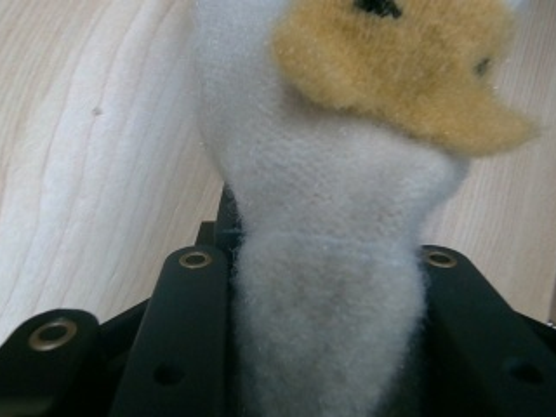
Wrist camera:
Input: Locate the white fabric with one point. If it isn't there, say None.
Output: (327, 261)
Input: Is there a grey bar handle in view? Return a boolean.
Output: False
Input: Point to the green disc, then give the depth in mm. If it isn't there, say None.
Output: None
